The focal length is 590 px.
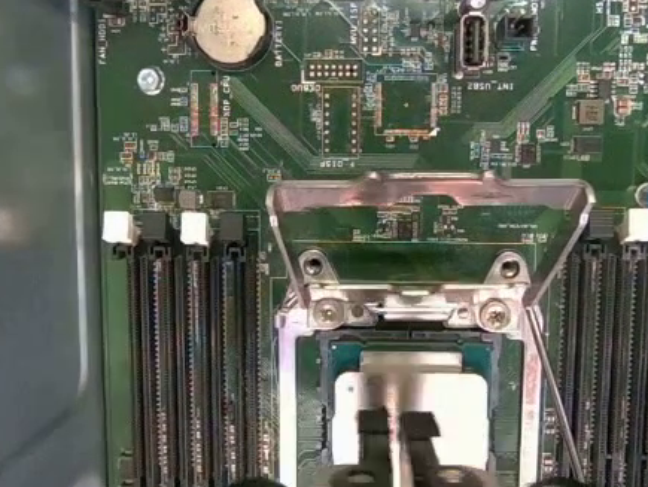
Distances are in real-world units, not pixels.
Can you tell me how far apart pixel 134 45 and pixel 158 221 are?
0.05 metres

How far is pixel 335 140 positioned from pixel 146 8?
0.215 ft

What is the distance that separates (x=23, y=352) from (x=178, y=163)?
6.3cm

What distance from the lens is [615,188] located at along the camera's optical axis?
16.1 cm

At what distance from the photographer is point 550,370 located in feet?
0.55

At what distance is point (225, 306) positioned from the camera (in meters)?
0.17

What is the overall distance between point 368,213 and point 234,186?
0.04 metres

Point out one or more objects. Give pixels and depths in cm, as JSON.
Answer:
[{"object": "cpu", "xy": [413, 401], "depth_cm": 16.5}, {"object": "motherboard", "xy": [602, 39], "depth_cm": 15.6}]

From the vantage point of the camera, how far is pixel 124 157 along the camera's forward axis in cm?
17.3

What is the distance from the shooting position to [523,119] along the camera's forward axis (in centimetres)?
16.1

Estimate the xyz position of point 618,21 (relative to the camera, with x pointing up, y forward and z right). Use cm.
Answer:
(6.2, 15.5, 8.2)

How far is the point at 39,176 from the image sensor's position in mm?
151

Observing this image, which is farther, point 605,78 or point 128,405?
point 128,405

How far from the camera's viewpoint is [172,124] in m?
0.17

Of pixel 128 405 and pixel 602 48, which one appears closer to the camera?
pixel 602 48

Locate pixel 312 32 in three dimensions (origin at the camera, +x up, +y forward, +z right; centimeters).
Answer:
(6.0, 16.3, -0.3)

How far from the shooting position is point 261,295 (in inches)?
6.84
